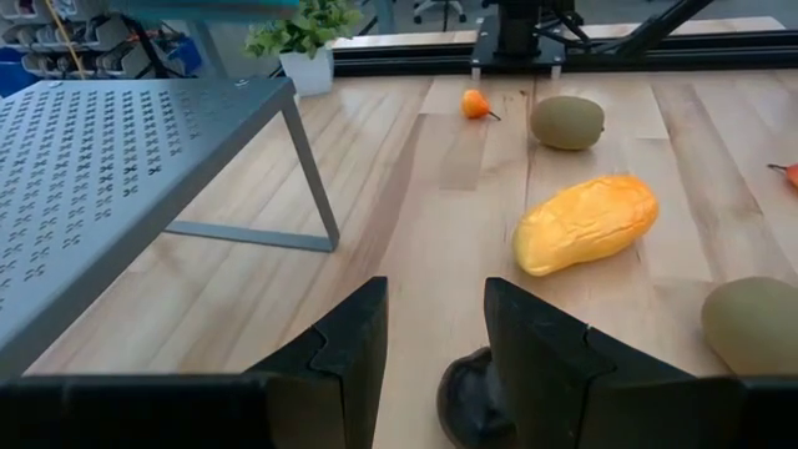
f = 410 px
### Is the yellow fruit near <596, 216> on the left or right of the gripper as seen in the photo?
Right

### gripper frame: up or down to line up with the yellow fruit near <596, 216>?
Down

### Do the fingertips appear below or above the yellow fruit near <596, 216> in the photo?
Below

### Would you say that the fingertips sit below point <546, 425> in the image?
No

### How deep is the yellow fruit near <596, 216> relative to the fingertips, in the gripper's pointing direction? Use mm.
About 176 mm

